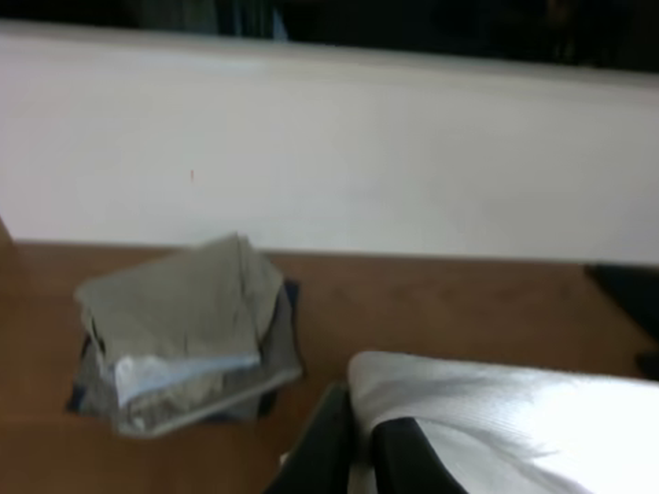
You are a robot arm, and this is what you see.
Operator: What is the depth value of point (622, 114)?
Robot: Approximately 688mm.
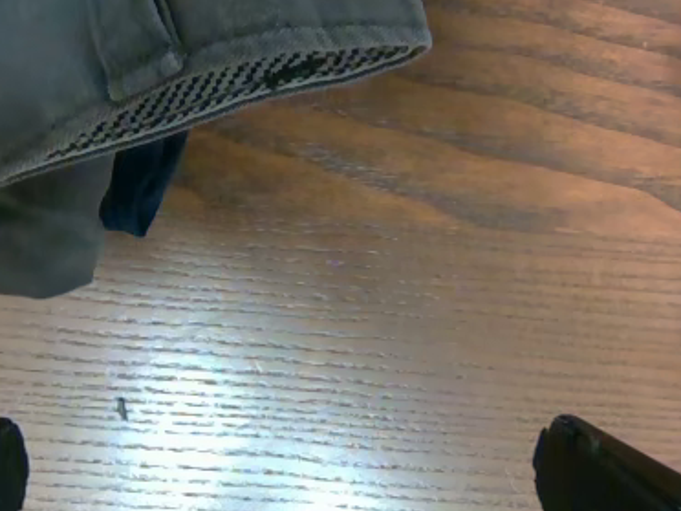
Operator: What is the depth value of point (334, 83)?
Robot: Approximately 105mm.
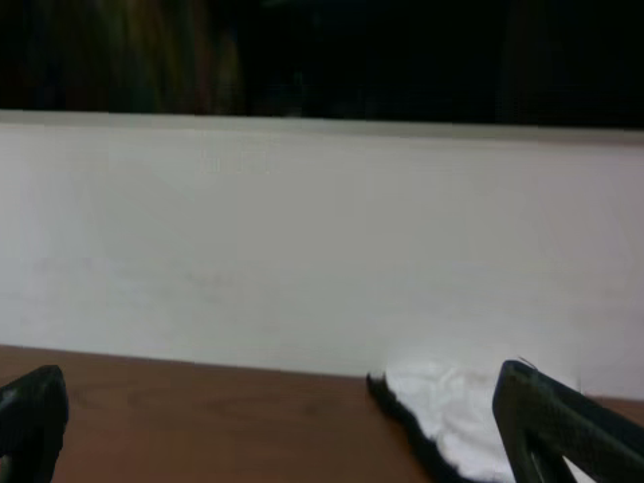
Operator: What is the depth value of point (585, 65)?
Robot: Approximately 616mm.
